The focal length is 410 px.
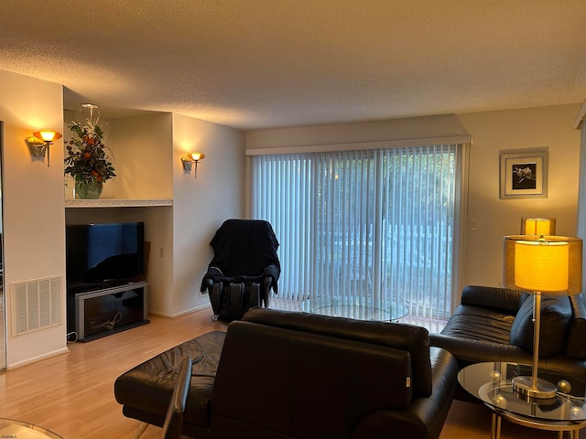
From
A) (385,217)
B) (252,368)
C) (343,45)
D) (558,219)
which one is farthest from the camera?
(385,217)

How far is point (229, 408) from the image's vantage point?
2.07 metres

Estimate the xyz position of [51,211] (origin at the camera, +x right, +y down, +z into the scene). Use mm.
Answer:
(-2214, -71, 3801)

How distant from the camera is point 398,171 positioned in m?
5.27

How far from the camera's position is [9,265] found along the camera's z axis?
11.5 ft

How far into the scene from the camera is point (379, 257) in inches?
212

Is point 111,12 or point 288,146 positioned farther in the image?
point 288,146

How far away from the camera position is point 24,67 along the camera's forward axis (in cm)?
335

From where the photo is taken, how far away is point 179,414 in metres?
1.02

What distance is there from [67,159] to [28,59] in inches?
52.1

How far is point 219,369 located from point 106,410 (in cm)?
135

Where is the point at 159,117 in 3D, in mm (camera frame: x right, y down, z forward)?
(-1670, -1280, 5191)

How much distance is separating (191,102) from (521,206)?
386 centimetres

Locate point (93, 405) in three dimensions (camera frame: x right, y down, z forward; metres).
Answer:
(-1.42, 1.33, 2.96)

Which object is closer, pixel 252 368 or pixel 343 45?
pixel 252 368

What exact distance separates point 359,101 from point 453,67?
1.22 meters

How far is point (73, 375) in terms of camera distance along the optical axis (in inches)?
136

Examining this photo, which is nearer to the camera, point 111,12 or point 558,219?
point 111,12

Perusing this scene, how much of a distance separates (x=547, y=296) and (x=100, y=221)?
5.03m

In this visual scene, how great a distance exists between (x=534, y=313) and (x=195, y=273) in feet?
14.0

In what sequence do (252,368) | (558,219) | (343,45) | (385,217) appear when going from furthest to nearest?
(385,217) > (558,219) > (343,45) > (252,368)

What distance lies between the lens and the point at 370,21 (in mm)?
2430

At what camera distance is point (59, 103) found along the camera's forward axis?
3857 mm
